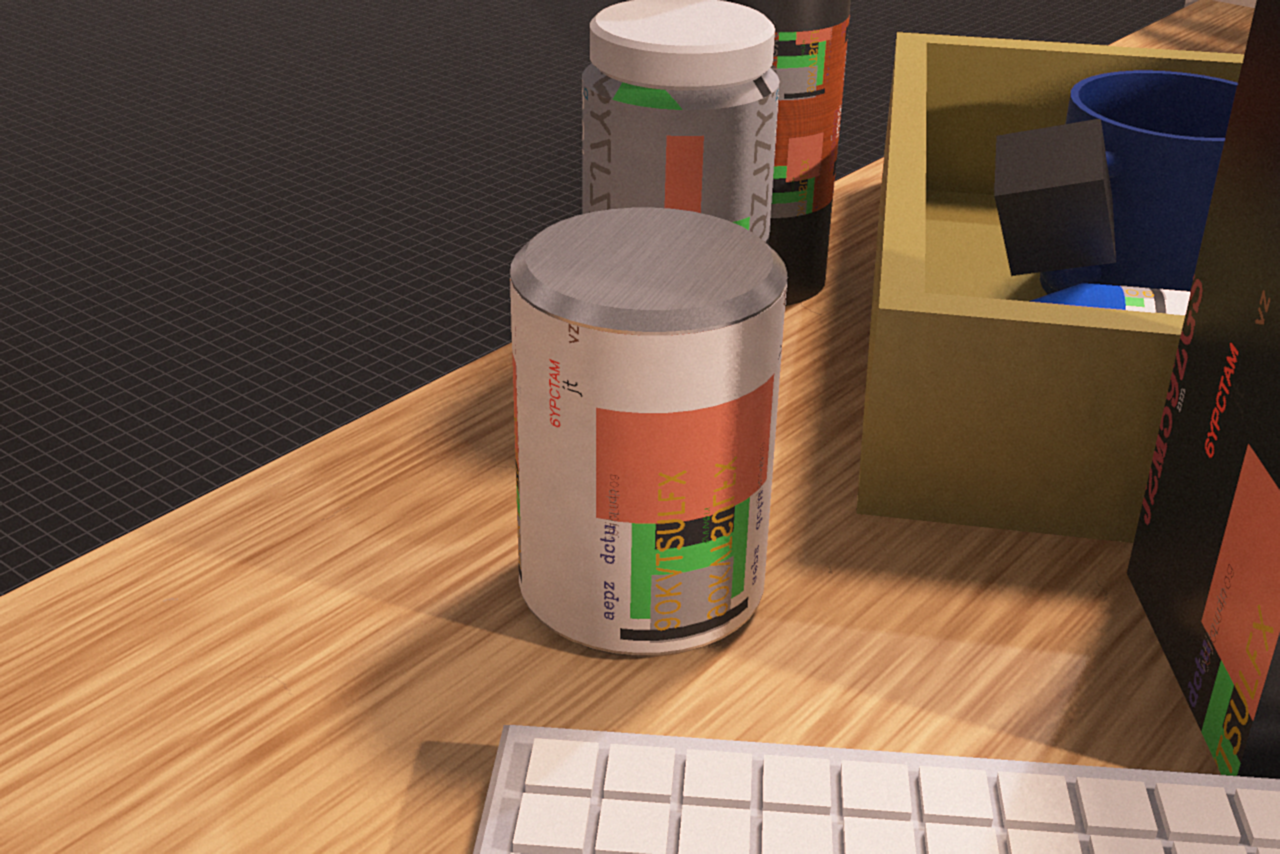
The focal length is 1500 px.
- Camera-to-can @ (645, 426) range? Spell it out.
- thirty-eight centimetres
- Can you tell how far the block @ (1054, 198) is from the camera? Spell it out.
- fifty-two centimetres
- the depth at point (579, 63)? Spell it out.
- two hundred eighty-nine centimetres
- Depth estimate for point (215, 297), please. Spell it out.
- one hundred ninety-nine centimetres
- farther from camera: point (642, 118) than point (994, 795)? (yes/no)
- yes
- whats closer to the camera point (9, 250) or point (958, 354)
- point (958, 354)
